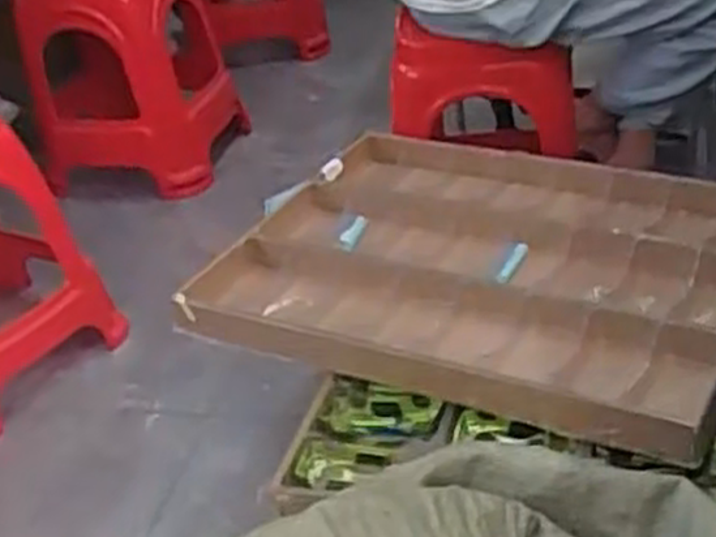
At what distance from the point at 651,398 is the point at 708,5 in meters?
0.71

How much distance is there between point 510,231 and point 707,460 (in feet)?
1.45

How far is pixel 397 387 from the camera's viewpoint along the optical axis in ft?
3.76

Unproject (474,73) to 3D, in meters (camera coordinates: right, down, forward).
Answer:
(0.184, -0.307, 1.615)

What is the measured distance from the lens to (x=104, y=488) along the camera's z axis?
1521 mm

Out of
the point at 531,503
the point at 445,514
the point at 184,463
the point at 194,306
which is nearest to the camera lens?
the point at 445,514

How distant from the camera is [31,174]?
169.6 centimetres

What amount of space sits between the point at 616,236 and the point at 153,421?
780 mm

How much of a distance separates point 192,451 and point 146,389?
0.20 m

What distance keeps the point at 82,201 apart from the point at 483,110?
0.85m

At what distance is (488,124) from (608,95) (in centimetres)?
46.8

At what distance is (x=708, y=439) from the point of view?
980mm

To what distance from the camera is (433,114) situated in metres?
1.69

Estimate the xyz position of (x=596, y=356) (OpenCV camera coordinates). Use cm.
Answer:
(26.5, 9.8, 111.9)

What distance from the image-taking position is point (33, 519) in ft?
4.93

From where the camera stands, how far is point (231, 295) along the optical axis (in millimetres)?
1323

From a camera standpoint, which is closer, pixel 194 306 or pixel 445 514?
pixel 445 514

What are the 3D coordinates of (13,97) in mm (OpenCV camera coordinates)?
(-678, -342, 2183)

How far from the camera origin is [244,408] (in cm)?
156.5

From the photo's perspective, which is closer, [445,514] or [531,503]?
[445,514]

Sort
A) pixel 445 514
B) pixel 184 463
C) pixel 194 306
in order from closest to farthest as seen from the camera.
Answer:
pixel 445 514 < pixel 194 306 < pixel 184 463

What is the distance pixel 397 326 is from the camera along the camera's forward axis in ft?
3.93

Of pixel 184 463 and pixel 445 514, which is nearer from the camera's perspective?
pixel 445 514
